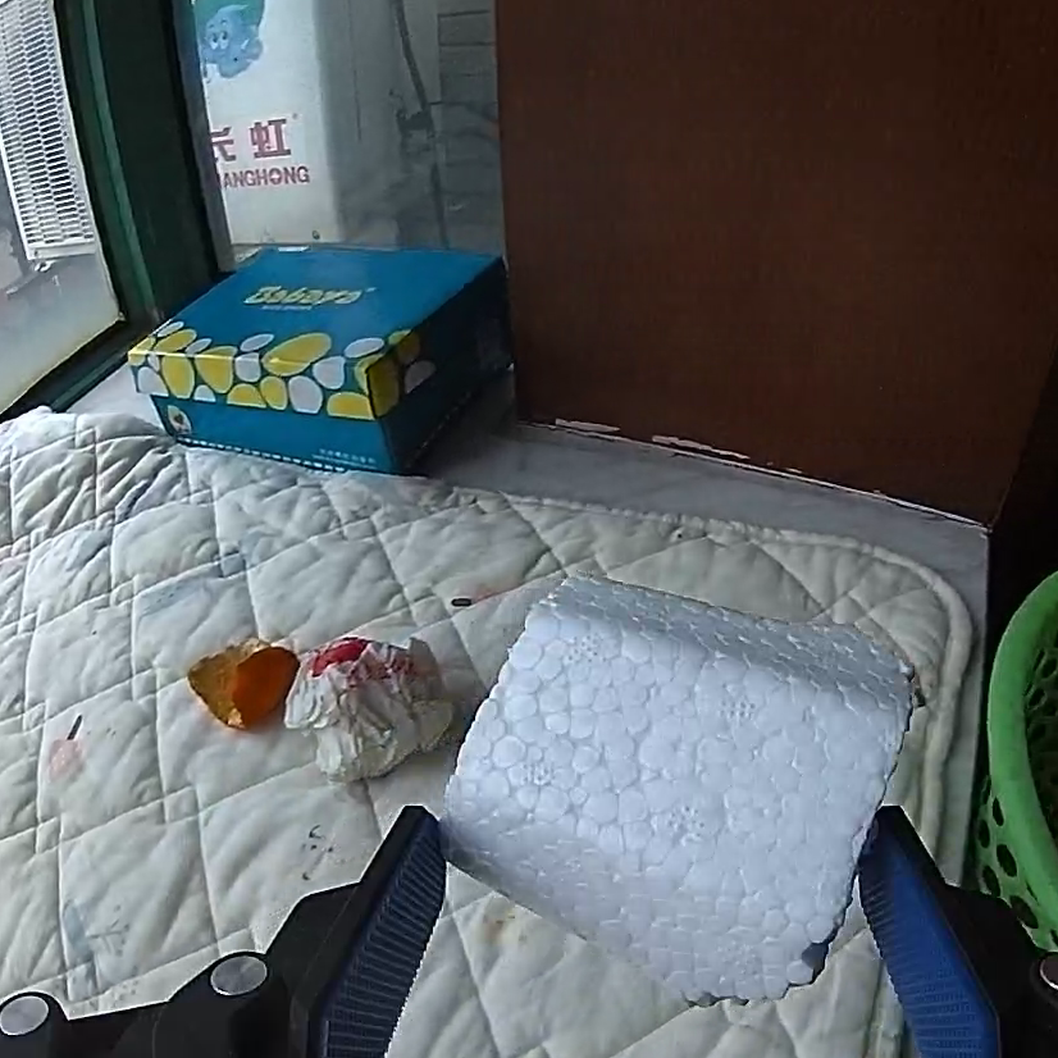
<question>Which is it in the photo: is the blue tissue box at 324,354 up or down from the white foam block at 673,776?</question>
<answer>up</answer>
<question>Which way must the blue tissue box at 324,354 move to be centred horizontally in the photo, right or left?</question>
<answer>right</answer>
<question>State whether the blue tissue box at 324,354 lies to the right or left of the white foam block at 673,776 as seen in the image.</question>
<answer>left</answer>
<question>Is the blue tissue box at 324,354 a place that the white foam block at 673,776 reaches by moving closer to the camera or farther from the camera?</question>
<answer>farther</answer>
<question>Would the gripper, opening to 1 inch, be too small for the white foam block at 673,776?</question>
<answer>yes</answer>
